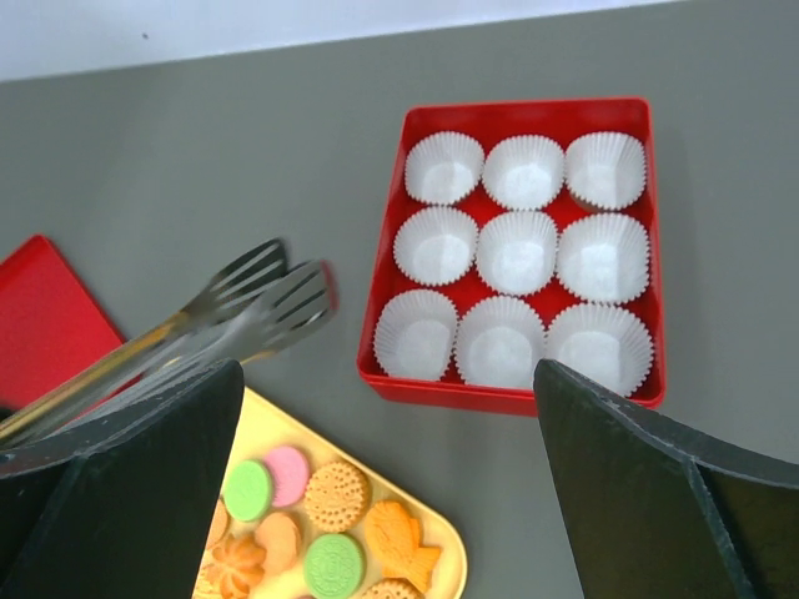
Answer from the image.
Scanning this image left to right, as in English, would you reach the green cookie at <247, 489> before or after the centre? Before.
Could a small rightward step, from the camera's view, help line the gripper up with the orange cookie at <337, 493>? No.
